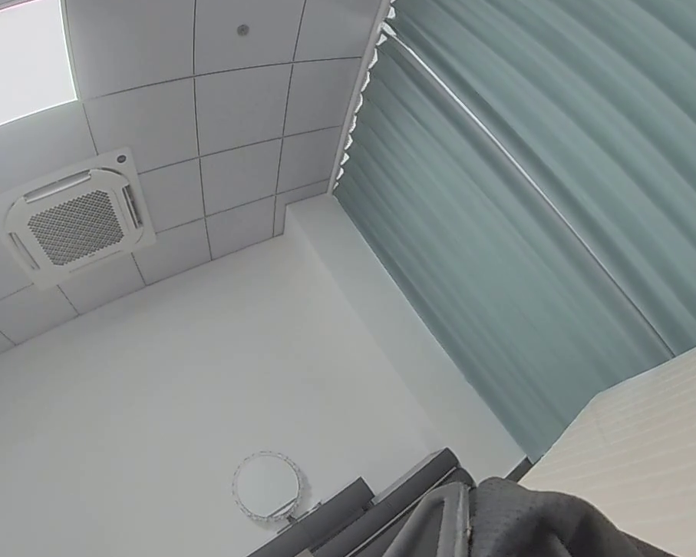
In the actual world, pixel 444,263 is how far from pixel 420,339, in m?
0.72

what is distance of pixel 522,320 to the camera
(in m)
2.24

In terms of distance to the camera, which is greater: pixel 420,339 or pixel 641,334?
pixel 420,339

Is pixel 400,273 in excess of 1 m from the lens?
Yes

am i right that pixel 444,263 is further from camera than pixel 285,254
No

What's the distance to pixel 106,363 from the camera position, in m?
2.99

